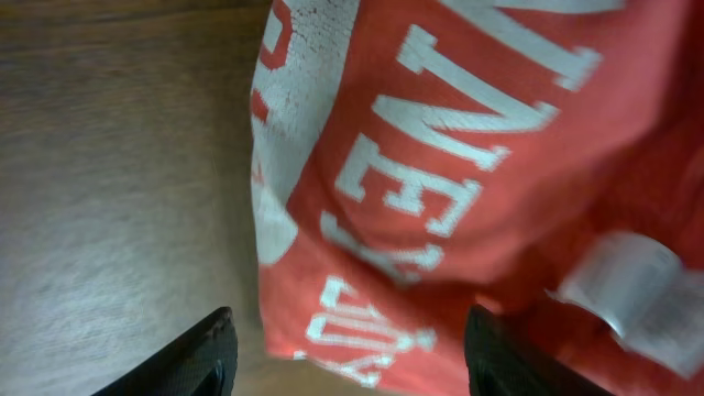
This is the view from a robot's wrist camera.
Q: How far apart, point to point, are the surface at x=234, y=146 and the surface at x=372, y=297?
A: 0.078 meters.
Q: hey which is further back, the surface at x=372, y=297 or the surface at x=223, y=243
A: The surface at x=223, y=243.
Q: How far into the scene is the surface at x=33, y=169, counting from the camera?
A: 0.131 meters.
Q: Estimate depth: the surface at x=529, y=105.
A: 0.088 meters.
